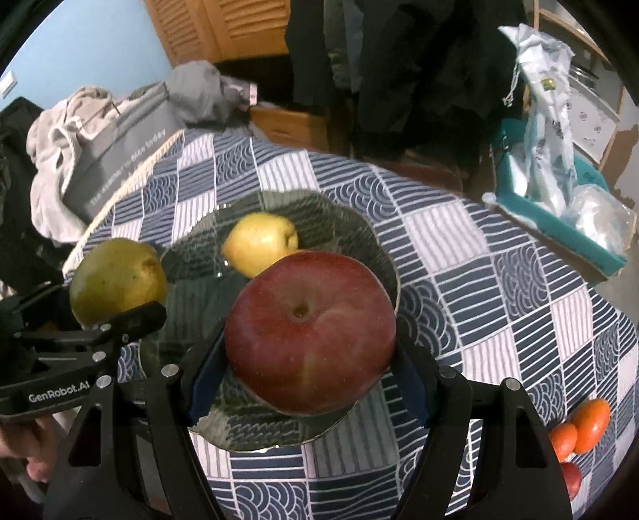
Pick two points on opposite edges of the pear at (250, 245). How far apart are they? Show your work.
Real span ≈ 7.1 cm
Endpoints: (227, 260), (290, 221)
Span in the image = √((290 − 227)² + (260 − 221)²) = 74 px
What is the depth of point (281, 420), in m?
0.177
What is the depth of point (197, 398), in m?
0.065
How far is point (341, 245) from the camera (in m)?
0.251
